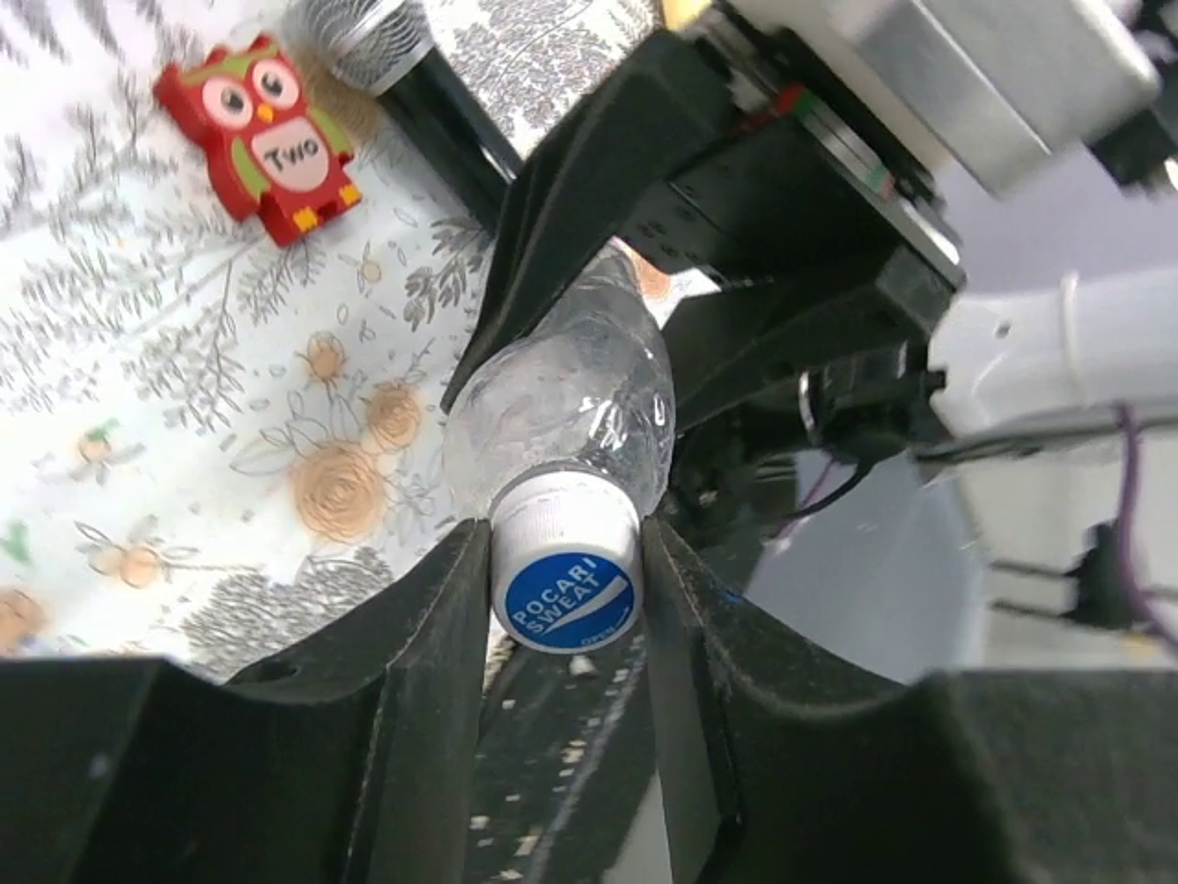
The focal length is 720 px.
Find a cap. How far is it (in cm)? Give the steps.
Pixel: (565, 557)
Edges: (564, 470), (568, 652)
Span in pixels = √((568 - 564)² + (652 - 470)²) = 182 px
True span ≈ 3.5 cm
Distance = focal length · true span / span in pixels = 720 · 3.5 / 182 = 13.8 cm
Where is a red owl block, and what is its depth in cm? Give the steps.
Pixel: (277, 151)
Edges: (208, 168), (310, 105)
Span in pixels = √((310 - 208)² + (168 - 105)²) = 120 px
True span ≈ 4.7 cm
Distance = focal length · true span / span in pixels = 720 · 4.7 / 120 = 28.2 cm
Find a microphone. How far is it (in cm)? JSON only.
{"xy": [374, 45], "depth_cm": 28.5}
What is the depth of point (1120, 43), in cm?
9.2
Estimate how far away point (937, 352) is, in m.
0.39
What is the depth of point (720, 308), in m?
0.22
